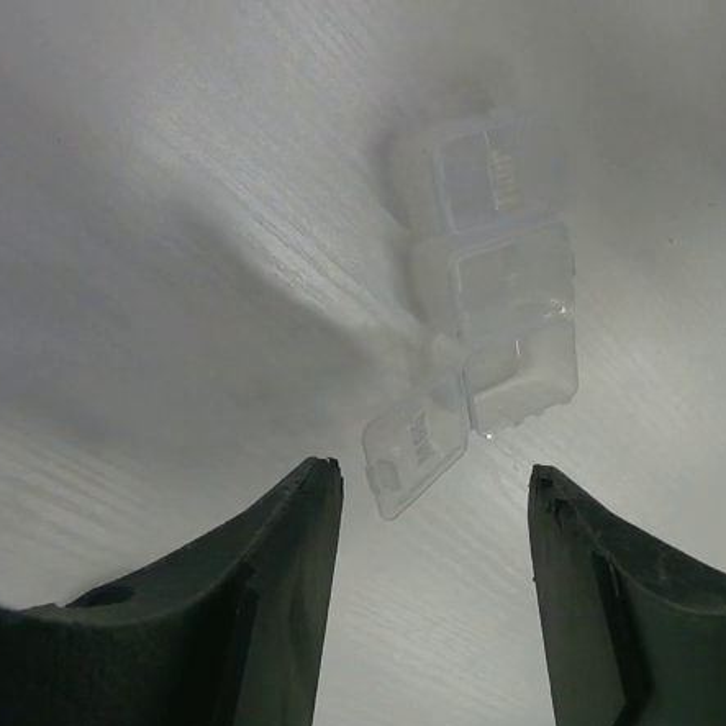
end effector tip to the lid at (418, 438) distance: 2.0in.
